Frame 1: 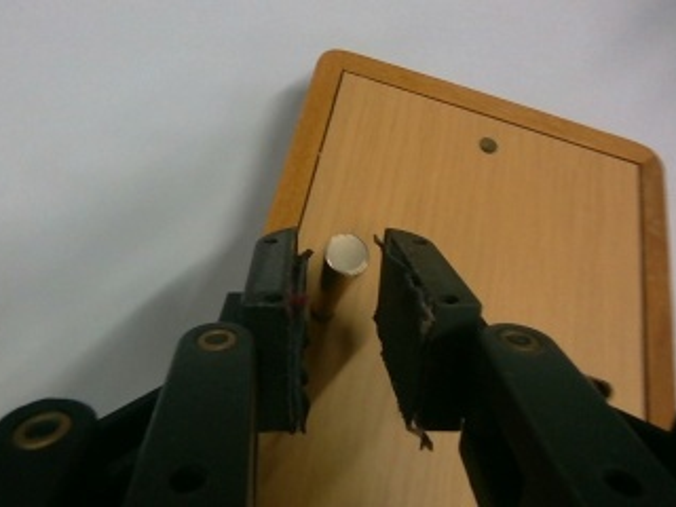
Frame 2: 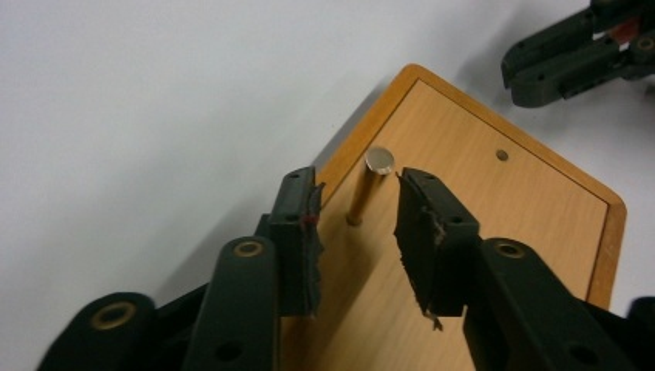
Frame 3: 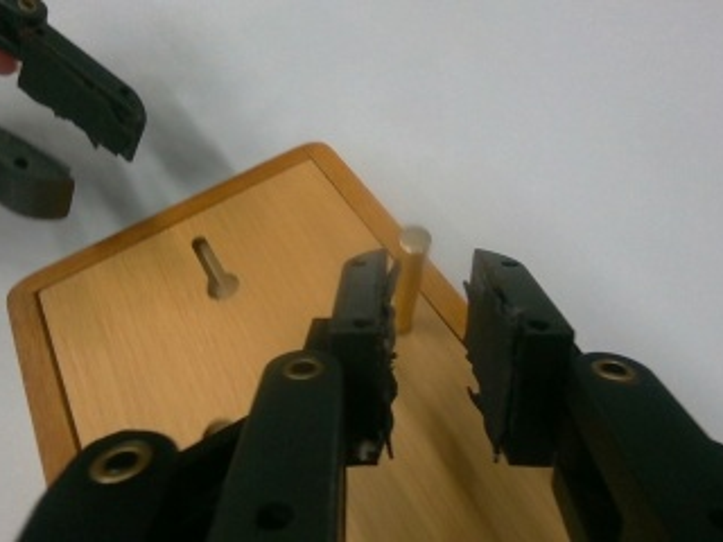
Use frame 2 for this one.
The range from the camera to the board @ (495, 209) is 13.4 cm.
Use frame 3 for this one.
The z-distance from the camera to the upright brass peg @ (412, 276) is 12.7 cm.
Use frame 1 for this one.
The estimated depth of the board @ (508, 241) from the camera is 13.8 cm.
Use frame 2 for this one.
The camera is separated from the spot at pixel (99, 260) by 12.0 cm.
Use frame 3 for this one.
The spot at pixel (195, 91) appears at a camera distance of 24.8 cm.
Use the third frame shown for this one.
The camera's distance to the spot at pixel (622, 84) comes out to 22.6 cm.
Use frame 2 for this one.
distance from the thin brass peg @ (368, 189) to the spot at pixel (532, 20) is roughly 22.6 cm
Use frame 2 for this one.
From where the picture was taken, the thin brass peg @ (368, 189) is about 8.2 cm away.
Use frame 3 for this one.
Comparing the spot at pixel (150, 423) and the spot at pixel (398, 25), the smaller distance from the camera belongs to the spot at pixel (150, 423).
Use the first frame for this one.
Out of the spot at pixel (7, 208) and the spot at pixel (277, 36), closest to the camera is the spot at pixel (7, 208).
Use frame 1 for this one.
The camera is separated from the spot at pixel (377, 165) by 14.0 cm.
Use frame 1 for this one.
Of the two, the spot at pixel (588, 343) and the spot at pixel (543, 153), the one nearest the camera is the spot at pixel (588, 343).
